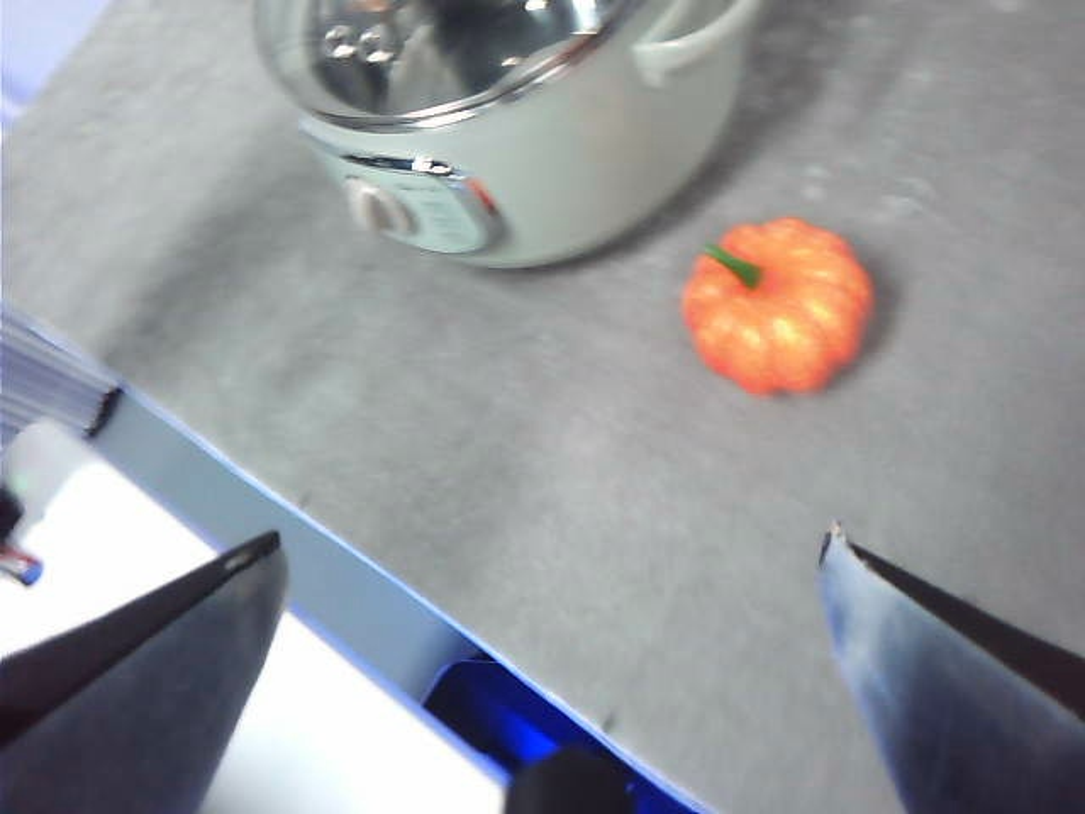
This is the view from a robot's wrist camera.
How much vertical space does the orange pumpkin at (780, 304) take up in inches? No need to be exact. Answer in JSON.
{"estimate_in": 2}
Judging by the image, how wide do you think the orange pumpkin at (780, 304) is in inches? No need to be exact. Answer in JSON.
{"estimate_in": 3}
